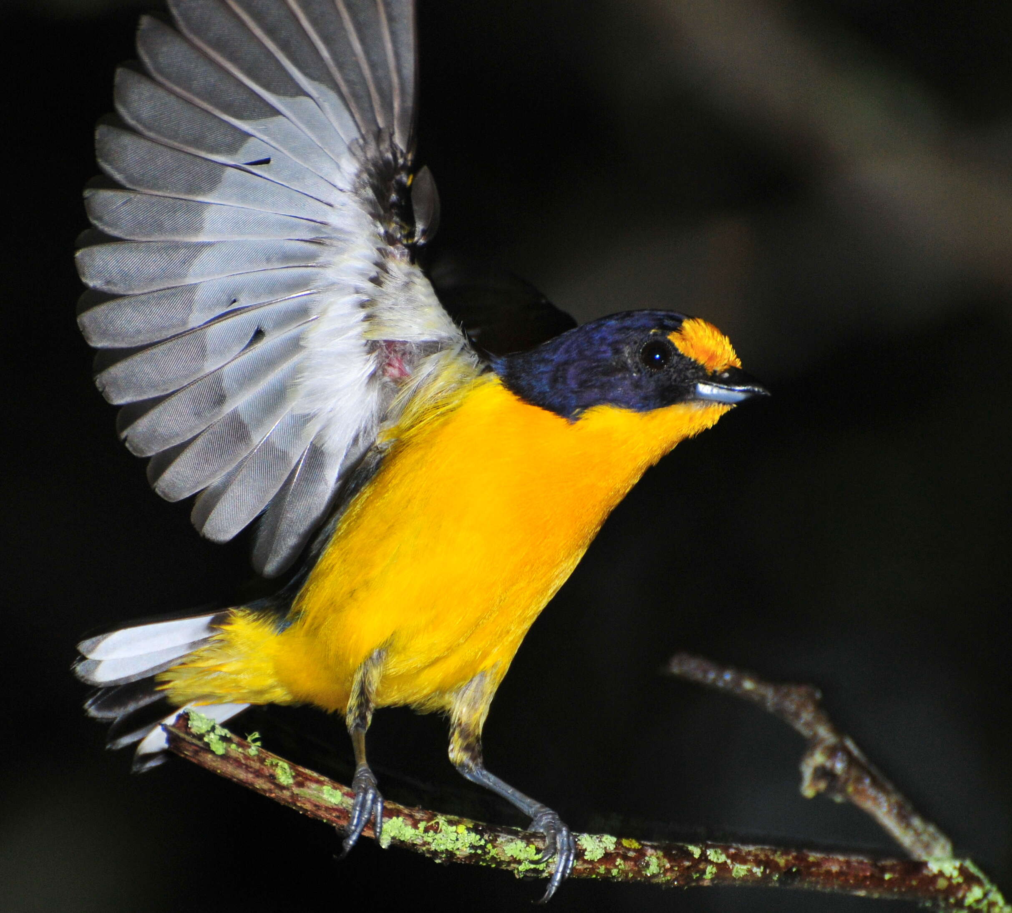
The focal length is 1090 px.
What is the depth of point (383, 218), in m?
0.142
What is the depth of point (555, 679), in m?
0.194
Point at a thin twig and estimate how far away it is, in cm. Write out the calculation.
Location: (591, 845)
Endpoints: (172, 748), (1010, 912)
Size in pixels = sqrt((1010 - 172)**2 + (912 - 748)**2) = 854 px
Physical size ~ 11.2 cm
Depth = focal length * physical size / size in pixels = 1090 * 11.2 / 854 = 14.3 cm
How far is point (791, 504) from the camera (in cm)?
19.7
